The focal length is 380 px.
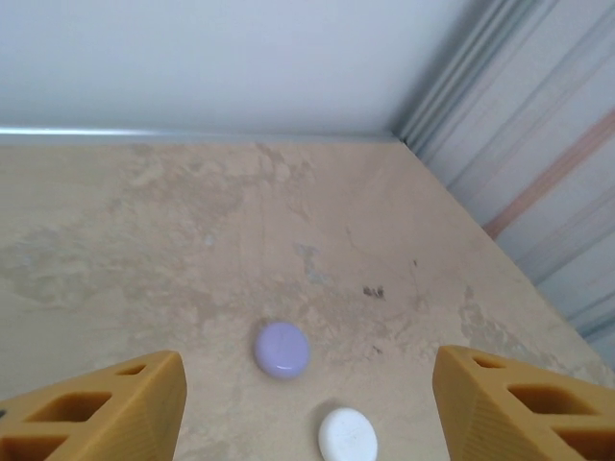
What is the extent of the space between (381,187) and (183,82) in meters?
0.337

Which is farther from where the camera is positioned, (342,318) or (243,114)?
(243,114)

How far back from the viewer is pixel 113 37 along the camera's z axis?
0.436 metres

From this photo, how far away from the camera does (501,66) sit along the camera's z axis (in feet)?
2.150

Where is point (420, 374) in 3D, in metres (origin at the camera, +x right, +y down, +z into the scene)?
(0.122, 0.152, 0.388)

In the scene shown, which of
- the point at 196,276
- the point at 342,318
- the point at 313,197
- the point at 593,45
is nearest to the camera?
the point at 196,276

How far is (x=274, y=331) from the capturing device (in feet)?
1.077

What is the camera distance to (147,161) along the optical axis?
1.416 ft

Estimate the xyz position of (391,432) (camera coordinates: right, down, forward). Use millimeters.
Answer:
(78, 182, 331)

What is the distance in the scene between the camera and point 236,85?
0.573 meters

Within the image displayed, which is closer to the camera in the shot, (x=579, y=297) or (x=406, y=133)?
(x=579, y=297)

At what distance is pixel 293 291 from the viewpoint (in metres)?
0.393

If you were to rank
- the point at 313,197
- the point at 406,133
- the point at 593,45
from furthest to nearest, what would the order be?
1. the point at 406,133
2. the point at 593,45
3. the point at 313,197

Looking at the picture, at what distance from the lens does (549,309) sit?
56.8 cm

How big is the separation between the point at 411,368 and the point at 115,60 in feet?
1.632

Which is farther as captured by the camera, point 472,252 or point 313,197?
point 472,252

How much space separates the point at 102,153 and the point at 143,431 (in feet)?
1.345

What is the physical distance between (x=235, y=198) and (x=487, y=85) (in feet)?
1.721

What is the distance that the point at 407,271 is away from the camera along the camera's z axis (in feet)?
1.611

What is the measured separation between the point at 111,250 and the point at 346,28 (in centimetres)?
48.1

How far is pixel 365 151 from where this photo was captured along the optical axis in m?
0.668

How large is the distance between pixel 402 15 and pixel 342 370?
571 millimetres

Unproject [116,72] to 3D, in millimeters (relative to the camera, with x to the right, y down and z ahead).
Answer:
(-237, -197, 470)
